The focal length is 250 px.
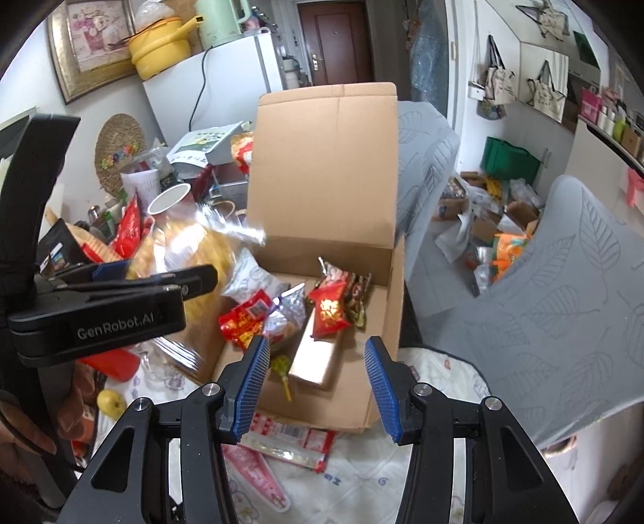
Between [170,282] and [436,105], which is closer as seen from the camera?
[170,282]

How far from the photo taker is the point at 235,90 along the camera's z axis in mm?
643

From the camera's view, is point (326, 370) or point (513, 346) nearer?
point (326, 370)

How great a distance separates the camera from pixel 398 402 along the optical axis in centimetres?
7.2

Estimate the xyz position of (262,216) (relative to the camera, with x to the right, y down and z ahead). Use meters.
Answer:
(-0.084, -0.091, 0.368)

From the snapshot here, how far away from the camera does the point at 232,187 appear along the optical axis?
484 mm

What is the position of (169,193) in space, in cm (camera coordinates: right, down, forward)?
(-26.8, -14.8, 37.5)

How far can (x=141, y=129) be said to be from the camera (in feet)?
1.651

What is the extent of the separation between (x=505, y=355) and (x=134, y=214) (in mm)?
852

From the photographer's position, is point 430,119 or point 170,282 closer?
point 170,282

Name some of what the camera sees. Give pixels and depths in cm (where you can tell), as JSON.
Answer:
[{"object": "tan carton", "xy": [318, 355], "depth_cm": 29.1}, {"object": "white pouch", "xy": [254, 278], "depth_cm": 35.0}, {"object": "apple", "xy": [111, 403]}, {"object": "box", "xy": [322, 161], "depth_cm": 32.6}, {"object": "bag", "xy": [201, 250]}, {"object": "silver packet", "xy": [286, 315], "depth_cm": 31.1}]

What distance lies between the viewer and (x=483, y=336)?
1.489 feet

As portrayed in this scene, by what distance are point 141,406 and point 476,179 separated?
219.4 centimetres

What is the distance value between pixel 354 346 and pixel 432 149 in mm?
344

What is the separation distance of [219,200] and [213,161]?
96 millimetres

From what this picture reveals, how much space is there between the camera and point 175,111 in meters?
0.654

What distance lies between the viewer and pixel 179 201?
33.6cm

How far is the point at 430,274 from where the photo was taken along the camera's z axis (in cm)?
125.6
